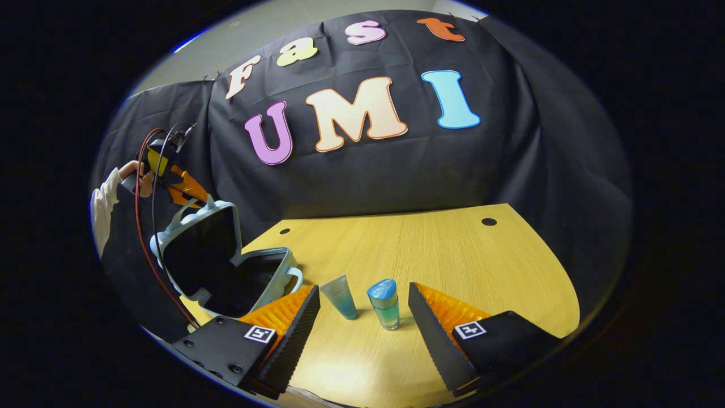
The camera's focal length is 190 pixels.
depth order the blue cap located at [385, 303] vs the spot at pixel [353, 203] - farther = the spot at pixel [353, 203]
the yellow wooden table located at [453, 255] distance to camera = 44.6 cm
closer: the spot at pixel [374, 256] or the teal tube located at [340, 294] = the teal tube located at [340, 294]
camera proximity the spot at pixel [510, 228] vs the spot at pixel [325, 335] = the spot at pixel [325, 335]
the spot at pixel [358, 318] depth value = 31.4 cm
the spot at pixel [463, 170] distance to camera = 60.7 cm
